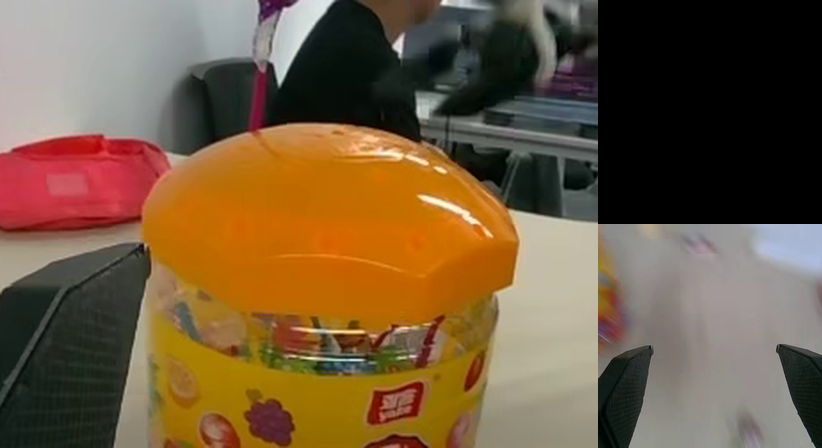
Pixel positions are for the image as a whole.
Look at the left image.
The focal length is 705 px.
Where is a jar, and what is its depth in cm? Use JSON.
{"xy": [317, 402], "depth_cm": 21.7}
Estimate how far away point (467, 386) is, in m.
0.244
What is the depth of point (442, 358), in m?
0.228
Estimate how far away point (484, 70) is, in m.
0.414
